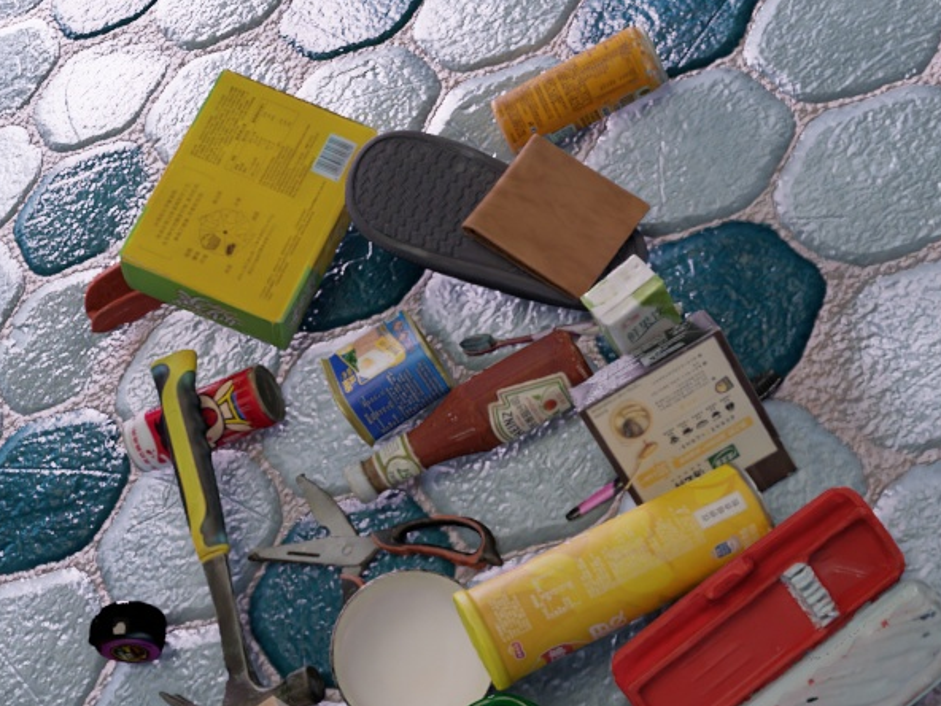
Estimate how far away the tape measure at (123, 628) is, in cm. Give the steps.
Edges: (88, 632), (166, 632)
Real size parallel to the image plane ≈ 6.2 cm
Apparent size = 166 - 88 = 78 px
Focal length ≈ 1460 px
Depth = focal length * real size / apparent size = 1460 * 6.2 / 78 = 116.1 cm
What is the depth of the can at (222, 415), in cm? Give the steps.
Edges: (126, 452), (280, 388)
Real size parallel to the image plane ≈ 14.2 cm
Apparent size = sqrt((280 - 126)^2 + (452 - 388)^2) = 167 px
Depth = focal length * real size / apparent size = 1460 * 14.2 / 167 = 124.1 cm
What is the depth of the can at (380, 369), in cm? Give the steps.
Edges: (339, 407), (434, 349)
Real size parallel to the image plane ≈ 8.9 cm
Apparent size = sqrt((434 - 339)^2 + (407 - 349)^2) = 111 px
Depth = focal length * real size / apparent size = 1460 * 8.9 / 111 = 117.1 cm
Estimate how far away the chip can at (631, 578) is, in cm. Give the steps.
Edges: (473, 645), (761, 499)
Real size parallel to the image plane ≈ 21.6 cm
Apparent size = sqrt((761 - 473)^2 + (645 - 499)^2) = 323 px
Depth = focal length * real size / apparent size = 1460 * 21.6 / 323 = 97.6 cm
